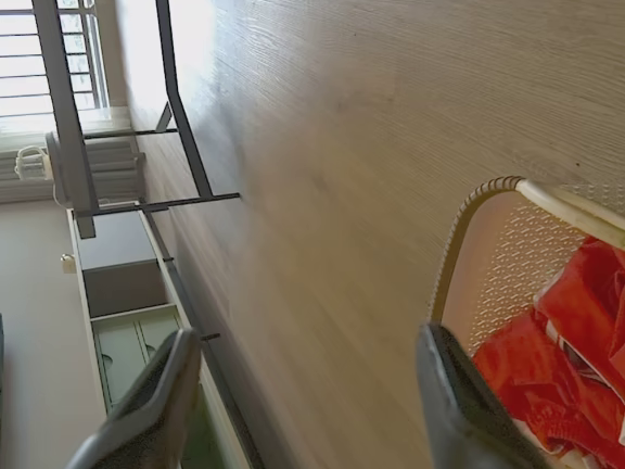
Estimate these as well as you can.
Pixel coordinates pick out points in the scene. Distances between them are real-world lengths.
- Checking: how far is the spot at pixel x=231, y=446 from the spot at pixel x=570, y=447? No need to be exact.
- Roughly 121 centimeters in a straight line.
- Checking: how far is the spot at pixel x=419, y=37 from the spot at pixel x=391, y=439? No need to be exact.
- Roughly 67 centimeters in a straight line.
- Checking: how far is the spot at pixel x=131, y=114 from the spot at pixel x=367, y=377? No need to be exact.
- Roughly 312 centimeters in a straight line.
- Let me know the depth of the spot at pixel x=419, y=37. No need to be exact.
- 73 centimeters from the camera.
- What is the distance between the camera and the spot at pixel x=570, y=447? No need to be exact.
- Maybe 48 centimeters.
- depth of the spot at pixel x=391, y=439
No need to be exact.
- It's roughly 96 centimeters from the lens.
